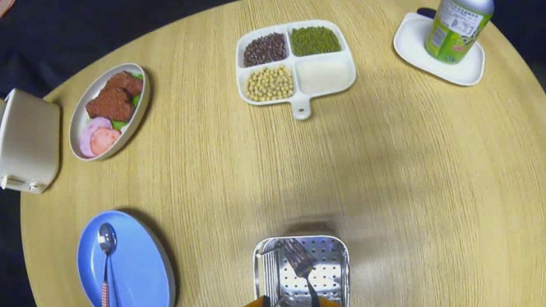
The blue plate seen at (135,273) has a depth from the camera of 31 centimetres.
When the spot at pixel (178,300) and the spot at pixel (158,172) are compared by distance to the camera, the closer is the spot at pixel (178,300).
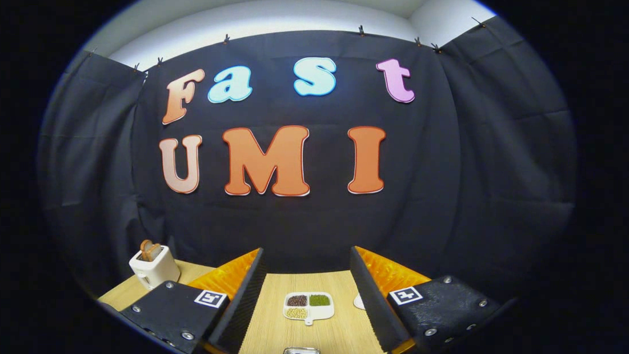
The spot at pixel (216,97) has a depth from the camera of 68 centimetres.
When the spot at pixel (268,43) and the small divided dish seen at (308,306) are compared by distance to the camera, the closer is the small divided dish seen at (308,306).
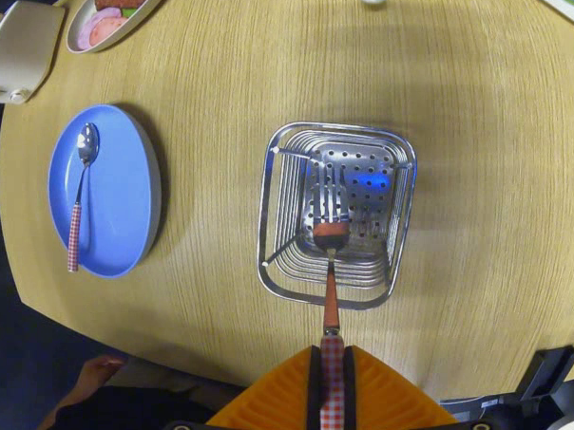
The plate seen at (122,191) has a depth from the camera of 31 centimetres.
When the spot at pixel (276,412) and the spot at pixel (254,193) are compared by distance to the camera, the closer is the spot at pixel (276,412).
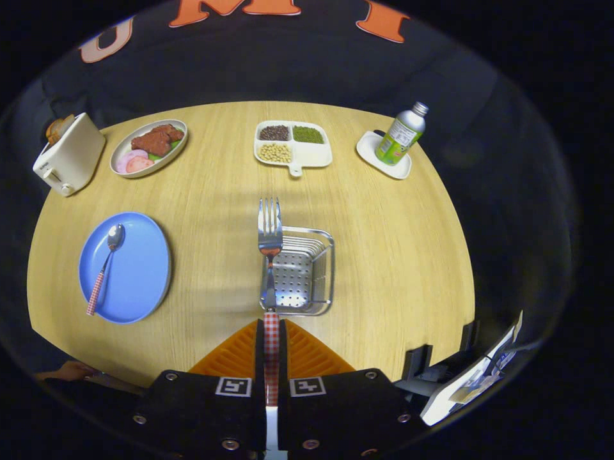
The blue plate seen at (139,280) has a depth from the camera of 24 centimetres.
When the spot at pixel (236,260) and the spot at pixel (162,289) are compared by distance to the camera, the closer is the spot at pixel (162,289).
